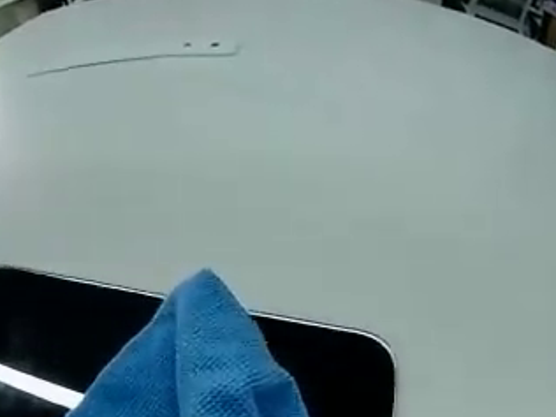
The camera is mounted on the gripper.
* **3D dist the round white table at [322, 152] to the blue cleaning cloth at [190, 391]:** 200 mm
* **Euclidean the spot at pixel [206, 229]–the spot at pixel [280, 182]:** 60 mm
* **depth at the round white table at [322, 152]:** 265 mm
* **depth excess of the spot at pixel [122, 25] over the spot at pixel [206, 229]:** 368 mm
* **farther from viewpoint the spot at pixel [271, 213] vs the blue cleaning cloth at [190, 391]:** the spot at pixel [271, 213]
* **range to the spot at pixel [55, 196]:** 228 mm
